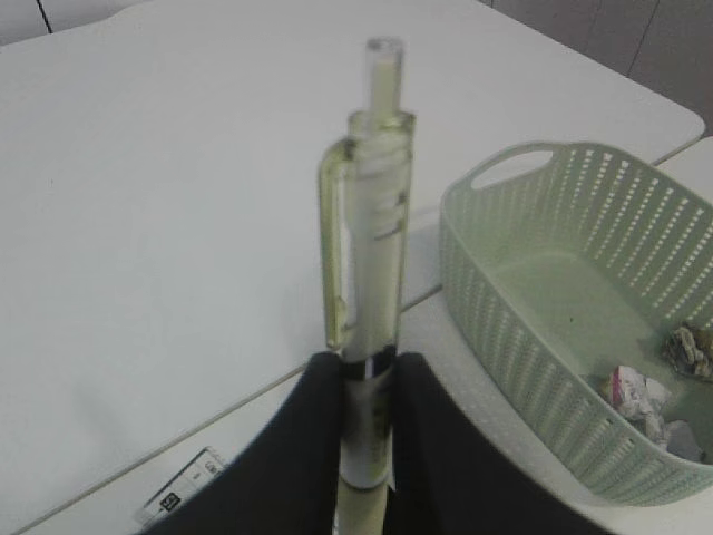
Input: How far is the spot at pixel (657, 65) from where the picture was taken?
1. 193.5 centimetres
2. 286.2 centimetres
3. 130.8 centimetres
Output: 3. 130.8 centimetres
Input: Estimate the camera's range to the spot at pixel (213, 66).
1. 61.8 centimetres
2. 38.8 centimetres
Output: 1. 61.8 centimetres
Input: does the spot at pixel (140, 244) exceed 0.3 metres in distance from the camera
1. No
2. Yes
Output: 2. Yes
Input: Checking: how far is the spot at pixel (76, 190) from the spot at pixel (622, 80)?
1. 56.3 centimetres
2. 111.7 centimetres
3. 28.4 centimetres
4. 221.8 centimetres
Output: 1. 56.3 centimetres
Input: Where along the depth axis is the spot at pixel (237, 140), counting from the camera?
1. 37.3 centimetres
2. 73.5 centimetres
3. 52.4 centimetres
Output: 3. 52.4 centimetres
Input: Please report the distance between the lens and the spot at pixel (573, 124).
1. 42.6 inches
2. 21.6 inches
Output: 2. 21.6 inches
